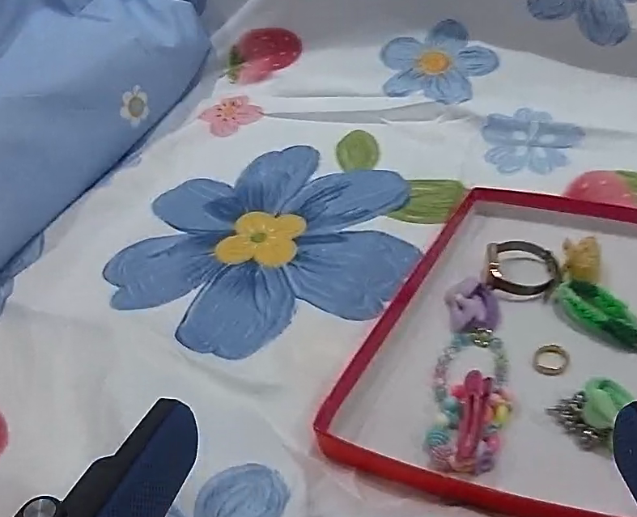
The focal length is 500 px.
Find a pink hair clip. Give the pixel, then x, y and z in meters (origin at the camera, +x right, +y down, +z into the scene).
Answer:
[478, 405], at (0.087, 0.083, 0.259)

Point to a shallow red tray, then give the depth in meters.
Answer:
(581, 208), 0.390 meters

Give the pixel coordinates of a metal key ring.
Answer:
[522, 267]

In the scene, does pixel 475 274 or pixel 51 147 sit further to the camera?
pixel 51 147

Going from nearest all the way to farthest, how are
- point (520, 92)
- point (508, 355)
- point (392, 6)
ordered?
point (508, 355), point (520, 92), point (392, 6)

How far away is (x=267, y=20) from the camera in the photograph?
0.64m

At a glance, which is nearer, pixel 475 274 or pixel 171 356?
pixel 171 356

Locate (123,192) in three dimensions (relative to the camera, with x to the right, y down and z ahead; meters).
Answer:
(-0.220, -0.073, 0.527)

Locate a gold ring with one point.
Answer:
(548, 359)

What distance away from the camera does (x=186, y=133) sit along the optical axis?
594mm

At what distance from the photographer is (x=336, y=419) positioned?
0.28 metres

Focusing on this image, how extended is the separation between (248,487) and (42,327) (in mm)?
256

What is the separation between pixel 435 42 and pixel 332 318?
0.41 metres

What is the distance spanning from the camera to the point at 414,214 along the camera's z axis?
1.441 ft

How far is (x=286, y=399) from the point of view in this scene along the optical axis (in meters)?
0.30

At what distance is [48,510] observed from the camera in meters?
0.07

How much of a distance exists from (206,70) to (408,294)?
0.51 meters

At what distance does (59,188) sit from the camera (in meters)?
0.51

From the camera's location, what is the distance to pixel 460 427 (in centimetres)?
25.5

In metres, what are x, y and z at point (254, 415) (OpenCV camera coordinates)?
(-0.041, 0.094, 0.292)

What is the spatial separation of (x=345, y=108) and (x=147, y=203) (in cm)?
25.5
